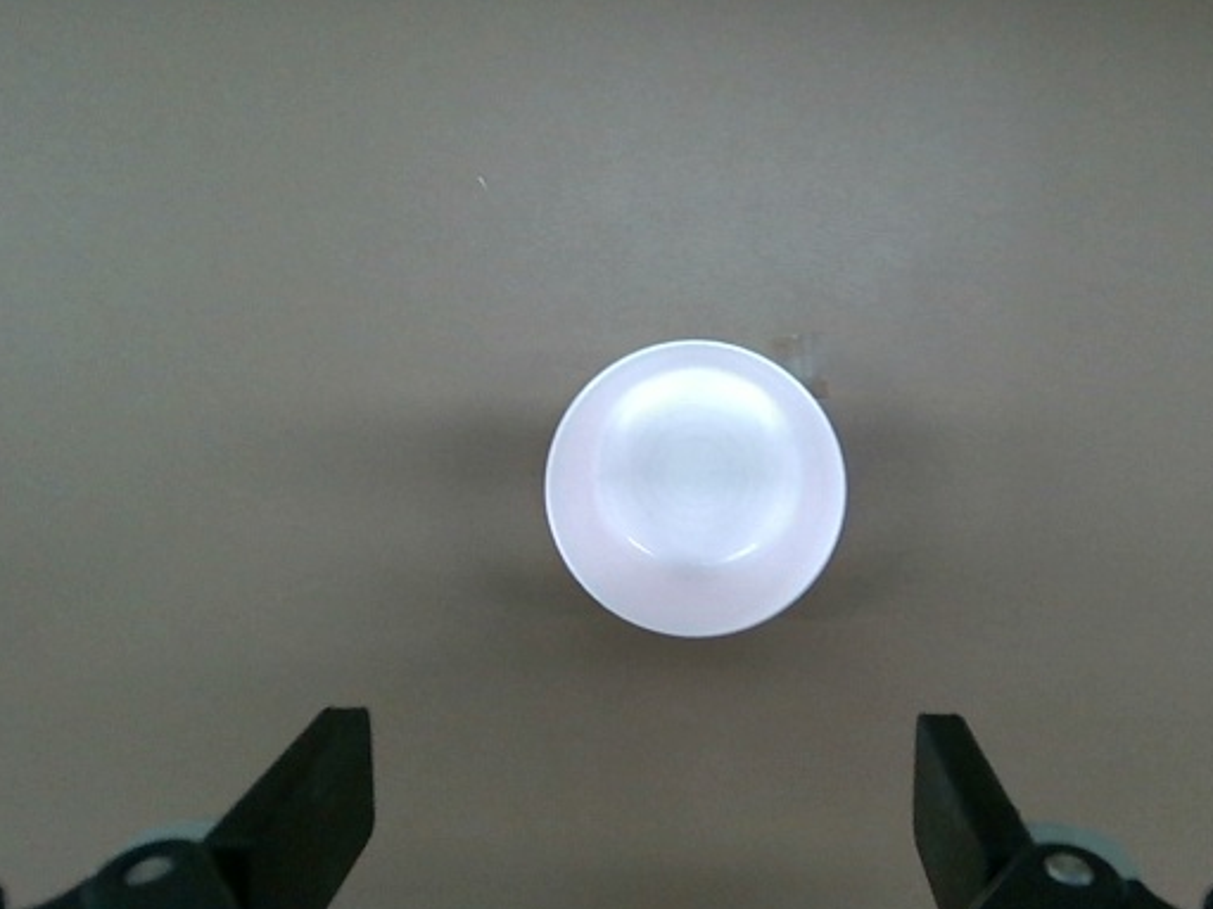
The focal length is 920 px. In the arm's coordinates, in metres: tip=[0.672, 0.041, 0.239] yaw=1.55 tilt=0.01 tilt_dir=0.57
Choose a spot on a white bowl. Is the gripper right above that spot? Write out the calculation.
White bowl: at (694, 473)
Where the gripper would land: (680, 469)
Offset right in the picture ≈ 0.006 m
Offset up in the picture ≈ -0.001 m
Picture right, in the arm's axes = (cos(yaw), sin(yaw)) = (cos(1.55), sin(1.55)) = (0.021, 1.000)
Picture up, in the arm's axes = (-sin(yaw), cos(yaw)) = (-1.000, 0.021)
Move = offset right * picture right + offset up * picture up = 0.006 * (0.021, 1.000) + (-0.001) * (-1.000, 0.021) = (0.001, 0.006) m
Target = tip + move = (0.672, 0.041) + (0.001, 0.006) = (0.673, 0.047) m
Distance to move = sqrt(0.001^2 + 0.006^2) = 0.006 m
Lined up (within 0.02 m)? 0.006 < 0.02, so yes
